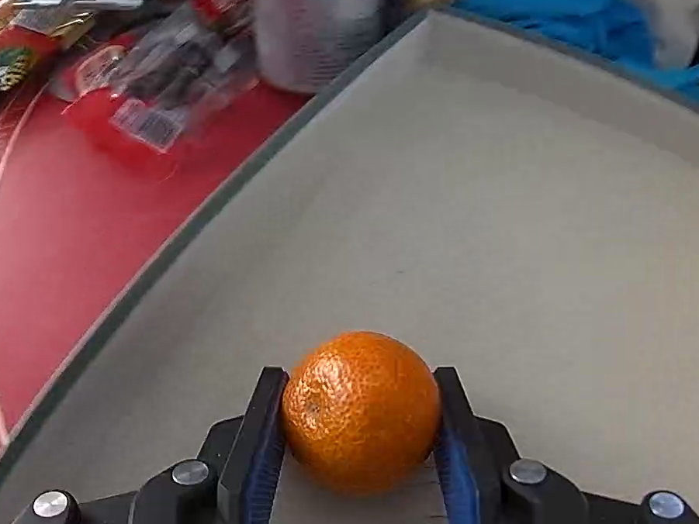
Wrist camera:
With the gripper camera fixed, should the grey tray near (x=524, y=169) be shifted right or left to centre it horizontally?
left
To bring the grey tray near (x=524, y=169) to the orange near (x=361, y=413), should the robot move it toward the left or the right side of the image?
left
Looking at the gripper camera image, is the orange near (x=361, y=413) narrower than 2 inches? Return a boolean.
True
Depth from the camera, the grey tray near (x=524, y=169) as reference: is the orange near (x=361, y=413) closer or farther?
closer
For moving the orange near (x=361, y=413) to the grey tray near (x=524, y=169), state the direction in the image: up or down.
up
